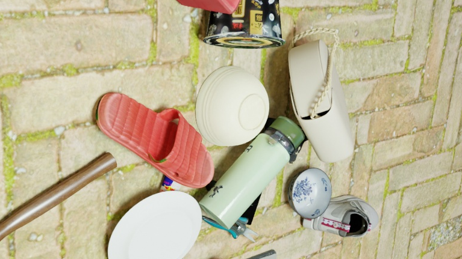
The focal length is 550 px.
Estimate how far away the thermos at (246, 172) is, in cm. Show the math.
Opposite edges: (297, 124), (209, 219)
Actual size across the line of sight ~ 24.0 cm
Size in pixels = sqrt((297 - 209)**2 + (219 - 124)**2) = 129 px
Depth = focal length * actual size / size in pixels = 550 * 24.0 / 129 = 102.3 cm
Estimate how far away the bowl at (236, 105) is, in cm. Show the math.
Opposite edges: (232, 65), (232, 146)
Actual size across the line of sight ~ 14.8 cm
Size in pixels = 146 - 65 = 81 px
Depth = focal length * actual size / size in pixels = 550 * 14.8 / 81 = 100.5 cm
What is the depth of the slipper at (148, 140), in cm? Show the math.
Opposite edges: (101, 97), (213, 174)
Actual size across the line of sight ~ 22.5 cm
Size in pixels = sqrt((213 - 101)**2 + (174 - 97)**2) = 136 px
Depth = focal length * actual size / size in pixels = 550 * 22.5 / 136 = 91.0 cm
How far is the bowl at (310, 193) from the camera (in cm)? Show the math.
Opposite edges: (310, 167), (310, 218)
Actual size across the line of sight ~ 11.2 cm
Size in pixels = 218 - 167 = 51 px
Depth = focal length * actual size / size in pixels = 550 * 11.2 / 51 = 120.8 cm
